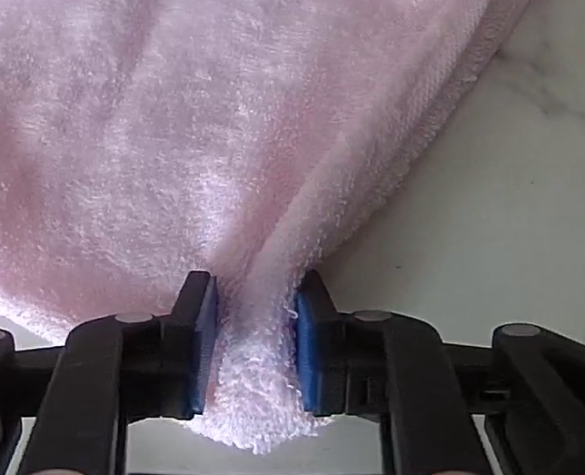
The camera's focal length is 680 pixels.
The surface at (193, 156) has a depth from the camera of 165 mm.
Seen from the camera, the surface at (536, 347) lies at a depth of 95 mm.
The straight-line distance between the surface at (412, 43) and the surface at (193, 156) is 67 mm.
